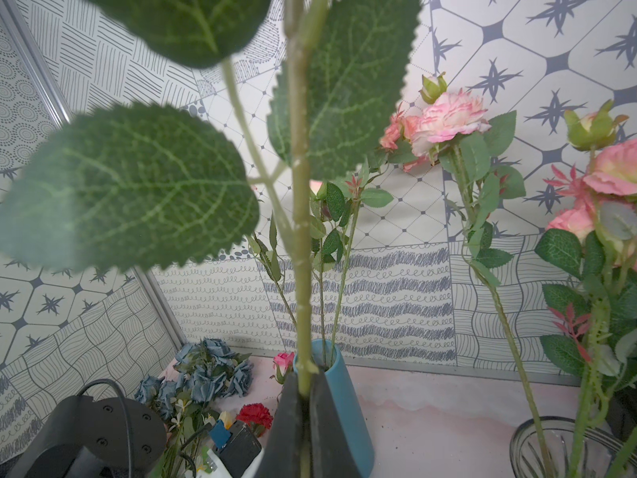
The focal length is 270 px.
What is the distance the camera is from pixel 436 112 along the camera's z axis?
0.27 metres

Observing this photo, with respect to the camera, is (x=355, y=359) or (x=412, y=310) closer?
(x=412, y=310)

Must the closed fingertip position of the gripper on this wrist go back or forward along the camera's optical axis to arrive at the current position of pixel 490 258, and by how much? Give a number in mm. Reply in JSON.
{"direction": "forward", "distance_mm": 170}

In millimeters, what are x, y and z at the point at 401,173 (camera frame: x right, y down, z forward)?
(141, -106, 467)

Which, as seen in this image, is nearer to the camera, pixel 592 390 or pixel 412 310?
pixel 592 390

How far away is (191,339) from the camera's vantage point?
0.86 meters

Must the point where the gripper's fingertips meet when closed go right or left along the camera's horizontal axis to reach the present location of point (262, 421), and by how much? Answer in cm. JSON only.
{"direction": "left", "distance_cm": 10.4}

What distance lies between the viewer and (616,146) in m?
0.22

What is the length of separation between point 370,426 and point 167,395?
46.1 centimetres

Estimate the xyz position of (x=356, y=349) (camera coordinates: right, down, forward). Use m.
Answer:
(0.091, 0.247, 0.659)

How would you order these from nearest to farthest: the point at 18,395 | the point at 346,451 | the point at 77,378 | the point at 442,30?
the point at 346,451 → the point at 442,30 → the point at 18,395 → the point at 77,378

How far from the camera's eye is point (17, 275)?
520 mm

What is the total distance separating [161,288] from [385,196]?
0.74 meters

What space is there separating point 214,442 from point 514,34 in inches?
22.00

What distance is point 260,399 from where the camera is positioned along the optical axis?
1.976 feet

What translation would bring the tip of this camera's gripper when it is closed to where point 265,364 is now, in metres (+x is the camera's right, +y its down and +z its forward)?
(-0.134, 0.255, 0.600)

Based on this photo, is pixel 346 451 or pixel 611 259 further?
pixel 611 259

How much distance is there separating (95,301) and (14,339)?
6.22 inches

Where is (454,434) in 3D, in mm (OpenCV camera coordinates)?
(226, 306, 472)

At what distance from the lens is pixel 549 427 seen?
26.5 cm

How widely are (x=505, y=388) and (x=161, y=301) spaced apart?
884 mm

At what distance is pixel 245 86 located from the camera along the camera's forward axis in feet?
1.57

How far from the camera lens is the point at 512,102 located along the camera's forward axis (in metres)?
0.39

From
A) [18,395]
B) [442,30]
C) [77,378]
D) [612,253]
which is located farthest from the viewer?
[77,378]

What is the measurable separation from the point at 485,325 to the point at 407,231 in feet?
0.76

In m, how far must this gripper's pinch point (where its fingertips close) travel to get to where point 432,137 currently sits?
0.26

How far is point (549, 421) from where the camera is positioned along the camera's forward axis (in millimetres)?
265
